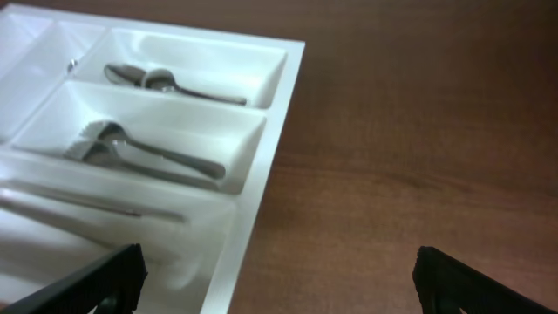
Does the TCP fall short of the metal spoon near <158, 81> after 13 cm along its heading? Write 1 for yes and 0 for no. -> 1
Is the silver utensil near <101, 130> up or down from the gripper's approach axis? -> Down.
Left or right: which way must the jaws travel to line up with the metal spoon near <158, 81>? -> Left.
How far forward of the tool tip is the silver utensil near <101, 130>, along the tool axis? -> 23.8 cm.
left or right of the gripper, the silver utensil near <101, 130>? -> Left.
